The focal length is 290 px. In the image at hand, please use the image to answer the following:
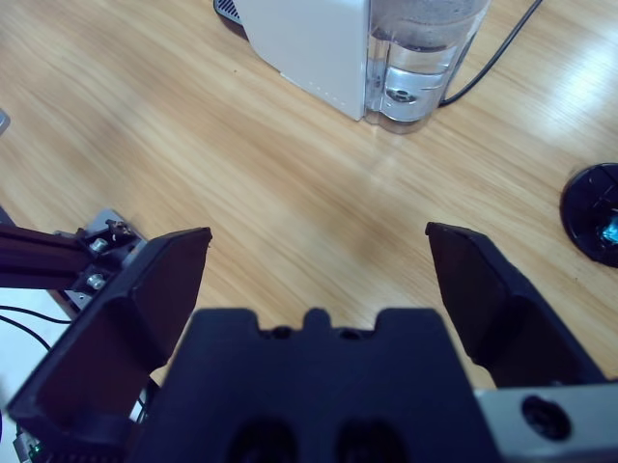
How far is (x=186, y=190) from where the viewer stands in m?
0.36

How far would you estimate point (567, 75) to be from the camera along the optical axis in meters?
0.32

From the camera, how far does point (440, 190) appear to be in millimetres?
318

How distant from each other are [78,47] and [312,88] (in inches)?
15.36

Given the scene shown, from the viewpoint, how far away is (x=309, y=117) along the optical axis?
0.35 metres

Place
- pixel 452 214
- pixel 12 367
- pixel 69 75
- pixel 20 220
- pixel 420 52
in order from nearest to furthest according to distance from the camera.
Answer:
pixel 420 52 → pixel 452 214 → pixel 12 367 → pixel 20 220 → pixel 69 75

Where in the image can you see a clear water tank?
(426, 58)

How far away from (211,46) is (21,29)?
0.39 m

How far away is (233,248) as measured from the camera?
33.7 centimetres

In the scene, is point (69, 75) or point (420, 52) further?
point (69, 75)

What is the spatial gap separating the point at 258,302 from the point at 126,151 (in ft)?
0.90

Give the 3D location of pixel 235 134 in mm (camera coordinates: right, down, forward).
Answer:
(-104, -140, 364)

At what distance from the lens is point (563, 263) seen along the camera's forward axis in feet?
0.95

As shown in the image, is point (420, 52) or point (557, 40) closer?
point (420, 52)

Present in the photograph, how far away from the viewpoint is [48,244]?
0.27m

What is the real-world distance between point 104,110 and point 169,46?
12.8 cm

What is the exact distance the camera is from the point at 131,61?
40.7 cm

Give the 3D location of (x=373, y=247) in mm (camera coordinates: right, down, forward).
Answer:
(62, 3, 316)
